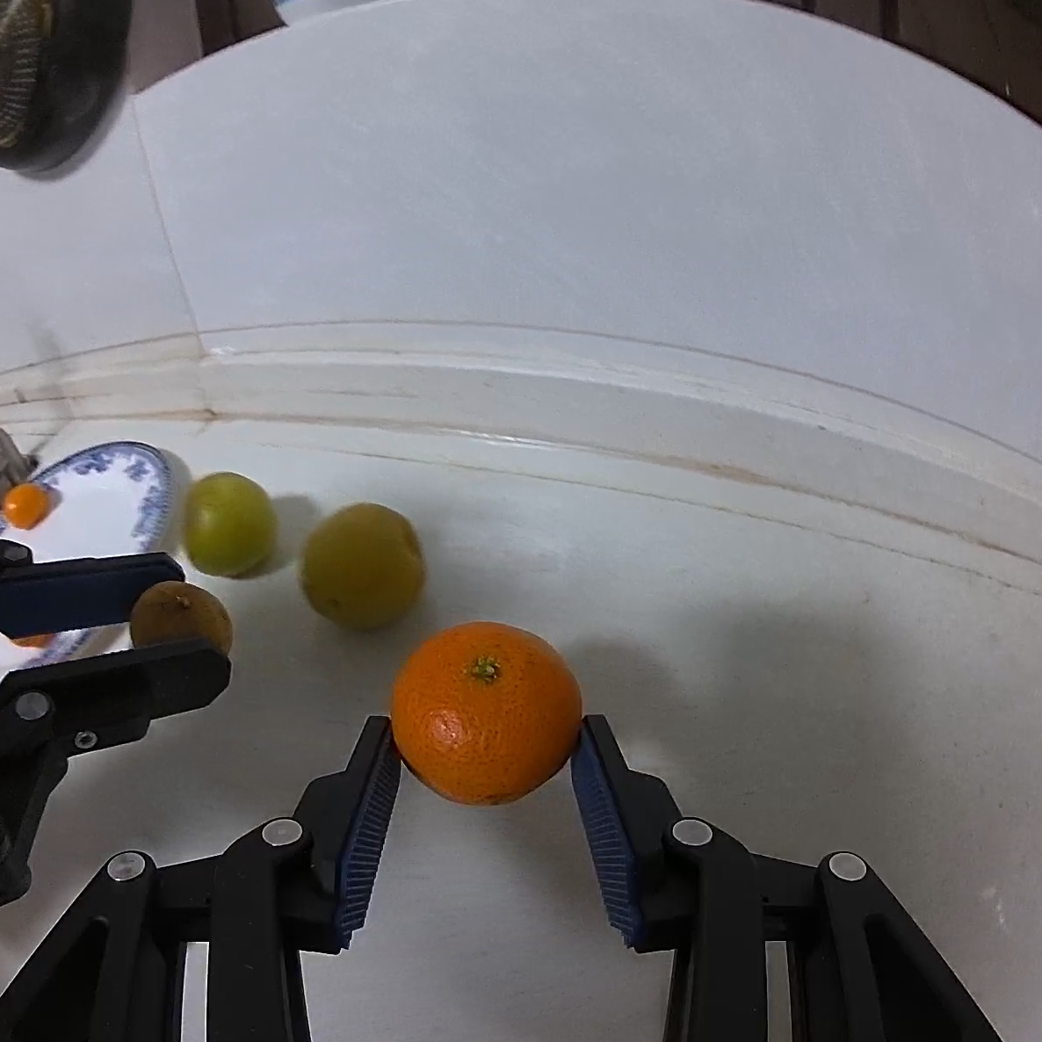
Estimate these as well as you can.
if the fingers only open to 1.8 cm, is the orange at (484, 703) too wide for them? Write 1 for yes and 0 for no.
1
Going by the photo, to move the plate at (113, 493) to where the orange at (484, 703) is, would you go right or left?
Right.
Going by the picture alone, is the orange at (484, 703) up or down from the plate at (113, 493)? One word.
Down.
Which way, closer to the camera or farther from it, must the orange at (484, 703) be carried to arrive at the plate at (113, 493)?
Farther.
